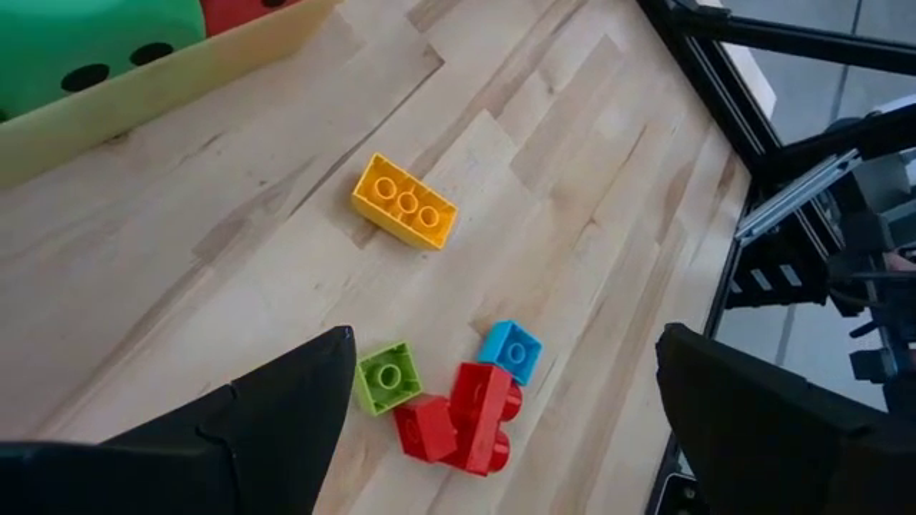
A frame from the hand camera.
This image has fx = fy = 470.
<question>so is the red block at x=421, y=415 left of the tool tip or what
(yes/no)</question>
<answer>yes</answer>
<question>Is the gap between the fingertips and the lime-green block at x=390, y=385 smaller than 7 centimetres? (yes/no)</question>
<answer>no</answer>
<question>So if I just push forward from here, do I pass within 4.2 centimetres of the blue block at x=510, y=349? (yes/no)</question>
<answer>no</answer>
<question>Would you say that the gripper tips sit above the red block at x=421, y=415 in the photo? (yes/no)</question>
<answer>yes</answer>
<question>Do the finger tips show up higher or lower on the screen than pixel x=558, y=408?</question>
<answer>higher</answer>
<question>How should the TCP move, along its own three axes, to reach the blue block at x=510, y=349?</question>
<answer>2.1 centimetres to the right, 10.2 centimetres down and 16.9 centimetres forward</answer>
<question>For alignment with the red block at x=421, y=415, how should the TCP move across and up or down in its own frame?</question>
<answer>3.3 centimetres to the left and 11.1 centimetres down</answer>
